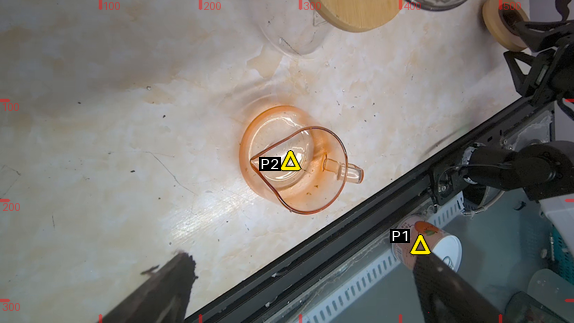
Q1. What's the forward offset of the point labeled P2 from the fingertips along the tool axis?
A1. 7.4 in

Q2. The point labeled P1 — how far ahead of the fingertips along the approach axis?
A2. 6.8 in

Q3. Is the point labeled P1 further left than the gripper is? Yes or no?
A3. no

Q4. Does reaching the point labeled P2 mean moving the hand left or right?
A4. left

